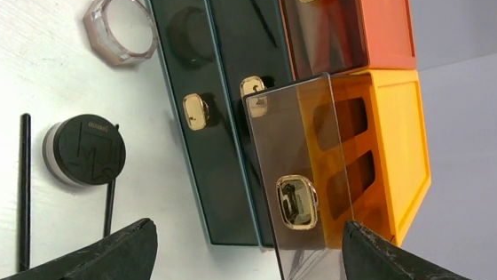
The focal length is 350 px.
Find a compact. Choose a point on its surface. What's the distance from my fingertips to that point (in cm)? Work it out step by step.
Where the fingertips would meet: at (247, 228), depth ≈ 14.9 cm
Compact: at (84, 146), depth ≈ 29.3 cm
Ahead = object depth − fingertip depth = 29.3 − 14.9 = 14.4 cm
Right of the fingertips ≈ -14.3 cm
Down from the fingertips ≈ -5.3 cm
Straight-line distance = √(ahead² + right² + down²) = √(14.4² + (-14.3)² + (-5.3)²) = 21.0 cm
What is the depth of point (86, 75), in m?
0.33
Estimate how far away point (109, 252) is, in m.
0.10
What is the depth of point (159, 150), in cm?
39.3
